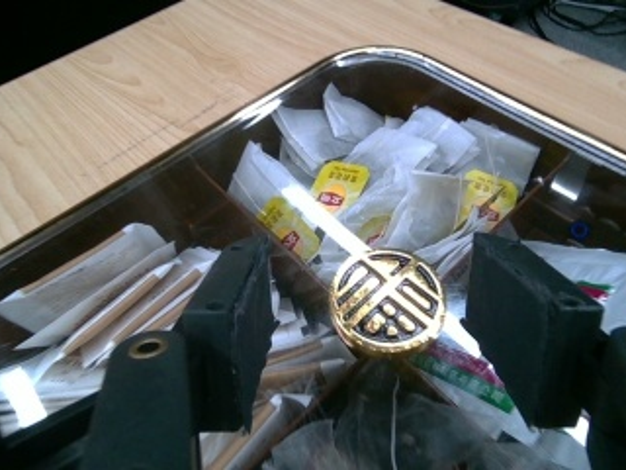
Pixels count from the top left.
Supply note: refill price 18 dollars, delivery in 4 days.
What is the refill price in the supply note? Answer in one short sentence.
The refill price is 18 dollars.

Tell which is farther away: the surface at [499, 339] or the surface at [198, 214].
the surface at [198, 214]

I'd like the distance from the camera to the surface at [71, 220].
17.8 centimetres

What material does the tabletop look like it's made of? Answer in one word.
Wood

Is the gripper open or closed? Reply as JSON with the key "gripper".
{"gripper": "open"}

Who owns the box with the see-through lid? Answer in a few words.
Can't tell from the photo.

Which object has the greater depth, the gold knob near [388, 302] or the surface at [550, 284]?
the gold knob near [388, 302]

